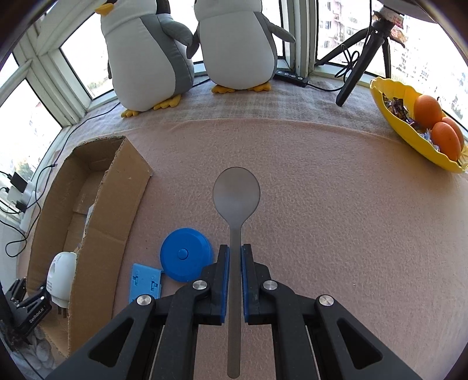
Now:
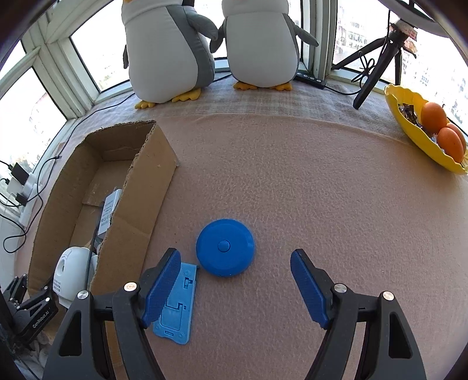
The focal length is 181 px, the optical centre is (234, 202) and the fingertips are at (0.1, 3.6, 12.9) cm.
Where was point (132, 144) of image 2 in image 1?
[111, 157]
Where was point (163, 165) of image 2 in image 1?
[134, 178]
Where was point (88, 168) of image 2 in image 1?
[77, 179]
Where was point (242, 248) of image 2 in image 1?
[198, 256]
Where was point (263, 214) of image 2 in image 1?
[224, 223]
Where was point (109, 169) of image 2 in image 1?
[95, 180]
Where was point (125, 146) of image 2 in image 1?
[106, 158]
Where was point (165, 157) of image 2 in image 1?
[136, 169]
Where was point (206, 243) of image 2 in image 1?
[168, 251]
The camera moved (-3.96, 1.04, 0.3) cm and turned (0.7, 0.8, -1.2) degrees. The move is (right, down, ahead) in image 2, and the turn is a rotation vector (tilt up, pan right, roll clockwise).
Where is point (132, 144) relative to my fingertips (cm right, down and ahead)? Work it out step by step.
Same point in image 1: (111, 157)
Lens distortion: too large to triangulate
Depth by eye ~ 19.8 cm
Right of the camera ~ -13.3 cm
Down from the camera ~ -7.5 cm
From the fingertips = (right, down, depth) - fingertips = (-13.3, -7.5, 19.8) - (0.1, 3.6, 12.9) = (-13.4, -11.1, 6.9) cm
Would the fingertips close on that exact spot? no
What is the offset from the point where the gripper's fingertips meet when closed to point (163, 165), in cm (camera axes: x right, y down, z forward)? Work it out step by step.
Same point in image 1: (134, 178)
Lens distortion: too large to triangulate
Depth by eye ~ 17.4 cm
Right of the camera ~ -7.4 cm
Down from the camera ~ -3.8 cm
From the fingertips = (right, down, depth) - fingertips = (-7.4, -3.8, 17.4) - (0.1, 3.6, 12.9) = (-7.5, -7.4, 4.5) cm
Would the fingertips close on that exact spot? no
